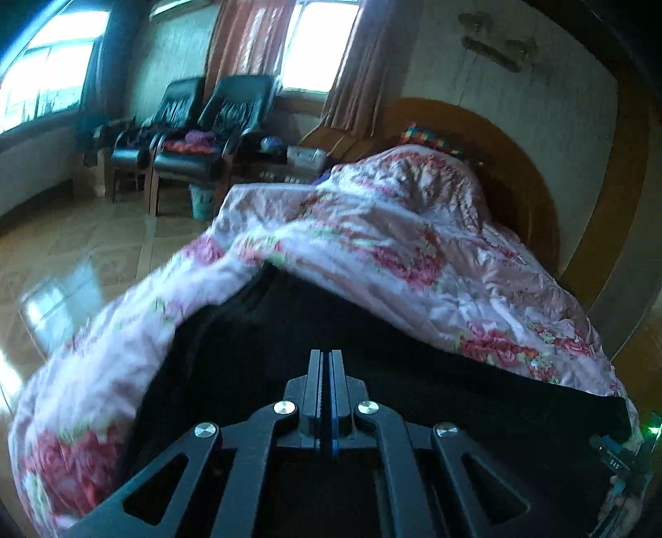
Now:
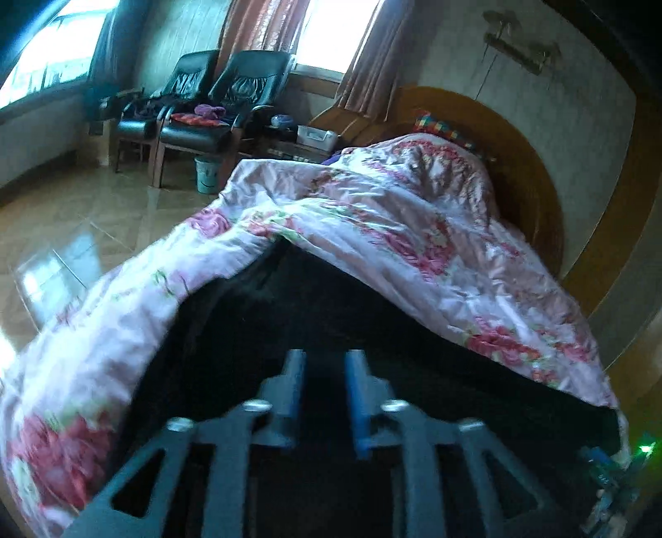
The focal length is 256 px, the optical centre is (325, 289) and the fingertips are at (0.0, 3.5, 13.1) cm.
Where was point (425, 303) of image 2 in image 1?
[414, 314]
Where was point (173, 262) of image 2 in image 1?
[170, 291]
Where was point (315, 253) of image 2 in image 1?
[302, 276]
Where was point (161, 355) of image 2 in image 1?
[161, 375]
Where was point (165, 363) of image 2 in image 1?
[166, 383]
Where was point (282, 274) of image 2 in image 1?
[272, 297]
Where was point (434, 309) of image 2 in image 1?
[424, 319]
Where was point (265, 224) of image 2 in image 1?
[255, 250]
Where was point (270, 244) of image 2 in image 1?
[259, 270]
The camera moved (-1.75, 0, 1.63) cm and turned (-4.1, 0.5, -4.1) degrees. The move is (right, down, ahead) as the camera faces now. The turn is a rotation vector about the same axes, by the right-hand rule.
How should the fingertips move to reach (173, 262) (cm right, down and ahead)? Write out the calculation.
Same point in image 1: (170, 291)
Lens distortion: too large to triangulate
Depth ≈ 22.1 cm
Right of the camera ≈ -15.1 cm
Down from the camera ≈ -2.6 cm
Offset = (right, down, depth) - fingertips = (-15.1, -2.6, 22.1) - (0.0, 3.5, 13.1) = (-15.1, -6.1, 9.0) cm
If I closed now, would that point be between the fingertips? no
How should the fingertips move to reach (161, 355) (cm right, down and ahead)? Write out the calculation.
Same point in image 1: (161, 375)
Lens distortion: too large to triangulate
Depth ≈ 15.1 cm
Right of the camera ≈ -11.7 cm
Down from the camera ≈ 4.7 cm
Offset = (right, down, depth) - fingertips = (-11.7, 4.7, 15.1) - (0.0, 3.5, 13.1) = (-11.7, 1.2, 2.0) cm
If I closed now, would that point be between the fingertips? no
